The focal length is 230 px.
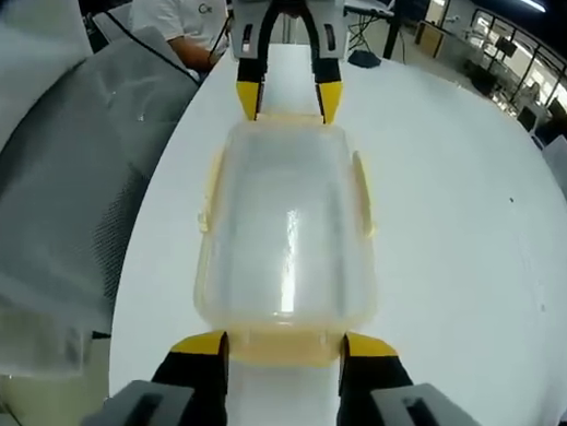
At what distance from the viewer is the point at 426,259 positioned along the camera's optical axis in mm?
211

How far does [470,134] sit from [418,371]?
47.1 cm

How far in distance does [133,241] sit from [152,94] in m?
0.236

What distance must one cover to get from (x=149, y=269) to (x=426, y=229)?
11.98 inches

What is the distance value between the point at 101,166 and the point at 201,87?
0.829ft

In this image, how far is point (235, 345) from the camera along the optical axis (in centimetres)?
10.4

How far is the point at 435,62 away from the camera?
115.46 inches

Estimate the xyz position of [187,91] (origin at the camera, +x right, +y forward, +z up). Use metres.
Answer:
(-0.177, 0.357, 0.228)

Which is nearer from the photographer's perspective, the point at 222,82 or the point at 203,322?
the point at 203,322

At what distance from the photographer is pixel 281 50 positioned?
48.7 cm

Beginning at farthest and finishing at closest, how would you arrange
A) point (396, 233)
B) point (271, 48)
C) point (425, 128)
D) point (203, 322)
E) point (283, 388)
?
point (271, 48)
point (425, 128)
point (396, 233)
point (203, 322)
point (283, 388)

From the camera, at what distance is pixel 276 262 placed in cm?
18.1

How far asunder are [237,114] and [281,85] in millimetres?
116

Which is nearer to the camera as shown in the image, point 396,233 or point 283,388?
point 283,388

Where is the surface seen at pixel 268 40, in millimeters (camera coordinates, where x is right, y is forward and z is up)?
(-13, 165, 156)

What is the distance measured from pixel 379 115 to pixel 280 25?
5.990ft

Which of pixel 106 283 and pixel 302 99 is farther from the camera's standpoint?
pixel 302 99

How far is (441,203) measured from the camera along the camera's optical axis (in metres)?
0.251

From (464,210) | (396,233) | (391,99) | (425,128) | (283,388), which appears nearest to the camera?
(283,388)

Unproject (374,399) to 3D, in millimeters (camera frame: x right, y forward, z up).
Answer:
(27, 47, -54)

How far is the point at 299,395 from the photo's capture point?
14.5 centimetres

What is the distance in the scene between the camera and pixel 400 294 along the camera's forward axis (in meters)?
0.192

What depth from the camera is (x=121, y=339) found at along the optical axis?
15.6cm
